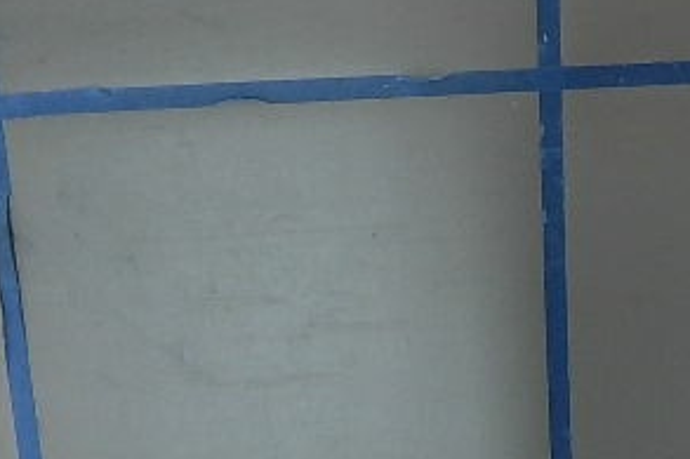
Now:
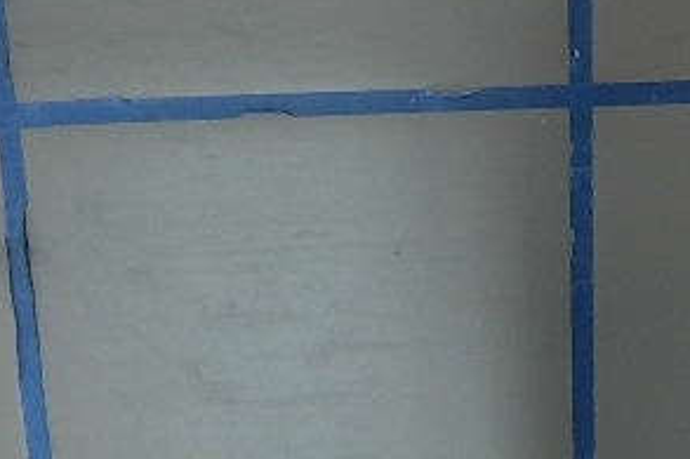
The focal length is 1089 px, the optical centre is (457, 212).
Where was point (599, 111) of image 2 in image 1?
[568, 94]
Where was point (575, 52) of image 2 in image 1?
[544, 37]
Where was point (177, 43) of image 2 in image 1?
[155, 33]
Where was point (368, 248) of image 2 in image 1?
[345, 231]
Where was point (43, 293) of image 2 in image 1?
[28, 279]
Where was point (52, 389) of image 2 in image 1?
[39, 374]
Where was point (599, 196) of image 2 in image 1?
[570, 177]
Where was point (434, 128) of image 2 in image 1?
[408, 112]
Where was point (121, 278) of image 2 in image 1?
[104, 265]
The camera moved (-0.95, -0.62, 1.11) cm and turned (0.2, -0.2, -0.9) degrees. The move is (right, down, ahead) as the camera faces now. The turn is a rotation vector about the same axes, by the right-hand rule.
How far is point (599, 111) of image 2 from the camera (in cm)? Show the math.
Same point in image 1: (568, 94)
Lens distortion: small
With the camera's turn undone = (568, 94) rotated by (-0.2, 0.2, 0.9) degrees = (574, 100)
Disparity in x = 574 − 599 = -25 px
Pixels from centre = 574 − 457 = 117 px
Depth = (focal length × move right − pixels from centre × move ahead) ÷ disparity = (1089 × (-0.95) − 117 × 1.11) ÷ (-25) = (-1034.55 − 129.87) ÷ (-25) = -1164.42 ÷ (-25) = 46.6 cm
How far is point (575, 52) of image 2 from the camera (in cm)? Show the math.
Same point in image 1: (544, 37)
Lens distortion: small
With the camera's turn undone = (544, 37) rotated by (-0.2, 0.2, 0.9) degrees = (550, 42)
Disparity in x = 550 − 575 = -25 px
Pixels from centre = 550 − 457 = 93 px
Depth = (focal length × move right − pixels from centre × move ahead) ÷ disparity = (1089 × (-0.95) − 93 × 1.11) ÷ (-25) = (-1034.55 − 103.23) ÷ (-25) = -1137.78 ÷ (-25) = 45.5 cm
